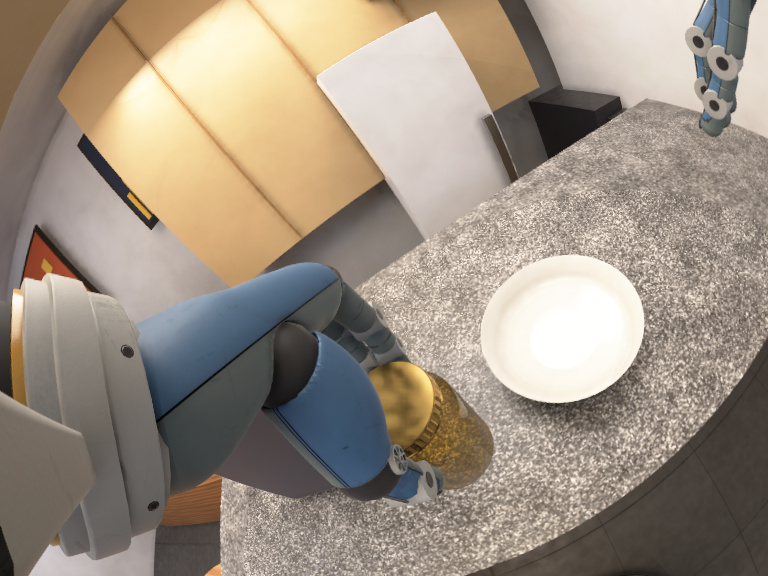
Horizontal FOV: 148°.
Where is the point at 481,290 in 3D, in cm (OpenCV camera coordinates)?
(20.0, 0.5, 59.0)

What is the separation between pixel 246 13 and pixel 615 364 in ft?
5.25

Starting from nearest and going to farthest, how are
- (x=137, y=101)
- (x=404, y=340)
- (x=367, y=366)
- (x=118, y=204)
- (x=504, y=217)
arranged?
(x=367, y=366), (x=404, y=340), (x=504, y=217), (x=137, y=101), (x=118, y=204)

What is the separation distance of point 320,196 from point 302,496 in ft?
3.97

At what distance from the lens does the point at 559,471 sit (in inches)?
11.65

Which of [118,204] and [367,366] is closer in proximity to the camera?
[367,366]

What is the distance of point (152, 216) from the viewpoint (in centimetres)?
136.2

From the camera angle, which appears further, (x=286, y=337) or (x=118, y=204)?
(x=118, y=204)

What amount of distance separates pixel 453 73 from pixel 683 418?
117.0cm

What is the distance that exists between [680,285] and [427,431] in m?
0.49

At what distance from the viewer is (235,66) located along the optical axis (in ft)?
2.95

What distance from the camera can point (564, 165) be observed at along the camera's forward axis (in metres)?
0.69

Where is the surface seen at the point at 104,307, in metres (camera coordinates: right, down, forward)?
(-0.079, 0.006, 0.058)

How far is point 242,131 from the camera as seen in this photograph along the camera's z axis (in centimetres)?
107.2

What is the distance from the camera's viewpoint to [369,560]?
33.1 cm

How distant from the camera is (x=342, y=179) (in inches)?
51.41

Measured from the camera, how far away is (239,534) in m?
0.47

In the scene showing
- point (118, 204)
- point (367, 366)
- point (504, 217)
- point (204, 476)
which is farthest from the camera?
point (118, 204)

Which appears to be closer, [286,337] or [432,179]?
[286,337]

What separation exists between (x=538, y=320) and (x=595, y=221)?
27.8 cm

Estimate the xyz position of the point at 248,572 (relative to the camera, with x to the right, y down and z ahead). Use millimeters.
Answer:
(-291, 612, 382)

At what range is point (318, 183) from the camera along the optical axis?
1292 millimetres

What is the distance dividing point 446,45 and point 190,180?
4.025ft
